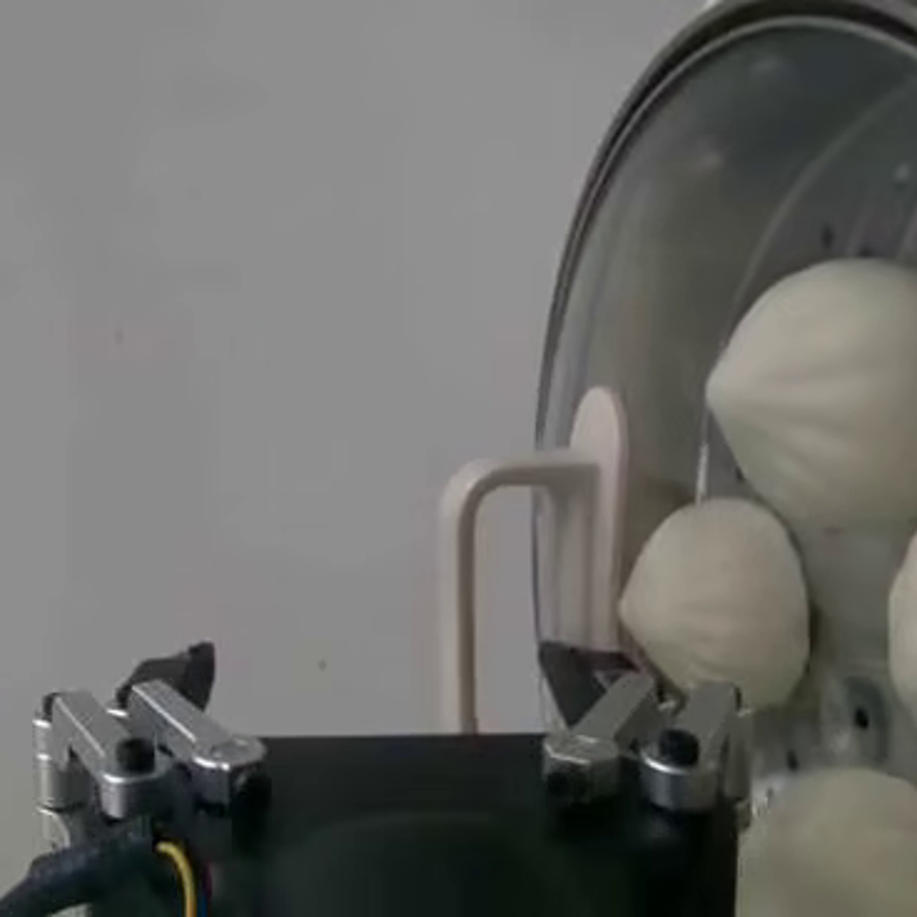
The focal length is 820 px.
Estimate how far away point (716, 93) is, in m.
0.24
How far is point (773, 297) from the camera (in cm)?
23.8
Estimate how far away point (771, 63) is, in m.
0.22
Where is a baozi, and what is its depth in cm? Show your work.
Position in the image: (843, 380)
Edges: (844, 260), (844, 524)
Apparent size = 524 - 260 = 264 px
True size ≈ 7.3 cm
Depth = focal length * true size / apparent size = 820 * 7.3 / 264 = 22.7 cm
